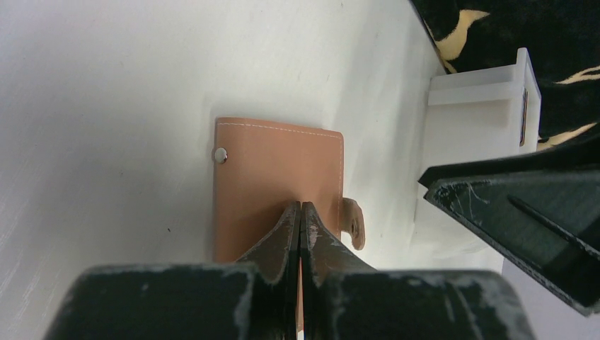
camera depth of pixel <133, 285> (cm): 3.2
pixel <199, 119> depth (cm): 12.8
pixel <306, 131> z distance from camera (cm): 15.6
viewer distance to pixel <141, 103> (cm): 11.0
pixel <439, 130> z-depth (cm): 28.6
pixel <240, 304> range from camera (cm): 3.1
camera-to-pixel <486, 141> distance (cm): 25.5
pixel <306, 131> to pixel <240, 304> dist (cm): 13.0
